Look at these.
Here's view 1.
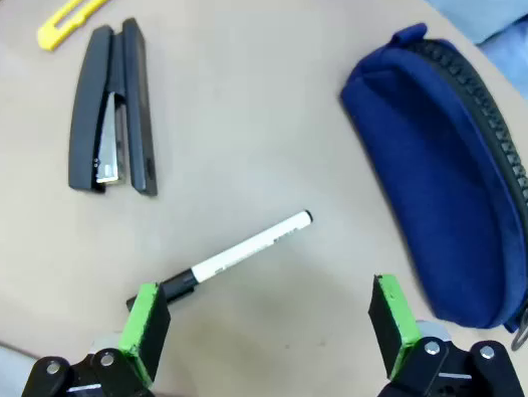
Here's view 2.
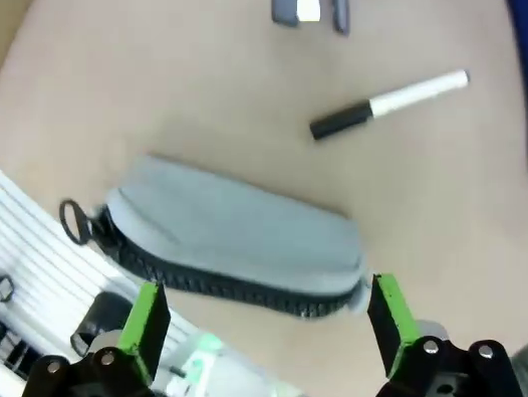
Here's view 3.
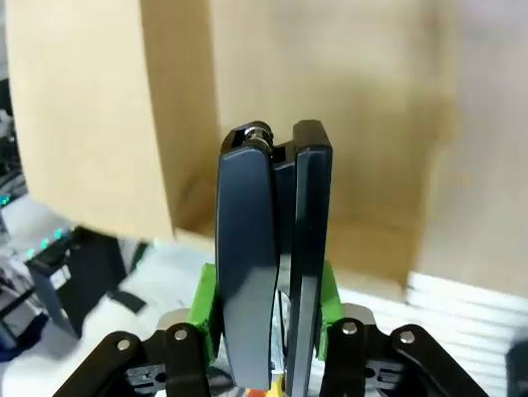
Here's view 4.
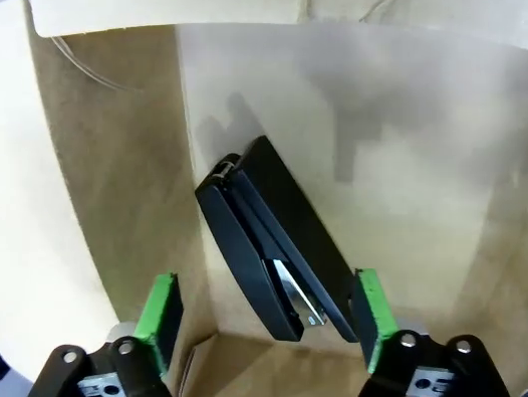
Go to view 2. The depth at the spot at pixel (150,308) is 11.9cm.
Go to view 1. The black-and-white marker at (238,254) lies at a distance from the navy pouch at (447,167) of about 15.5cm.
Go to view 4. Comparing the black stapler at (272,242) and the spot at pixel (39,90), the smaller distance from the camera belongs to the spot at pixel (39,90).
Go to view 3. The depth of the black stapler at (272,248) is 11.0cm.
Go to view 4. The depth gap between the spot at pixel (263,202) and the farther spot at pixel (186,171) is 3.0cm.
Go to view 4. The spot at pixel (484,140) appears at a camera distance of 14.5cm.
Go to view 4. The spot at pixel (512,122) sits 13.6cm from the camera.
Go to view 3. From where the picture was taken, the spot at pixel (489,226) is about 26.1cm away.
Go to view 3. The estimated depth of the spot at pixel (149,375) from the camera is 9.4cm.
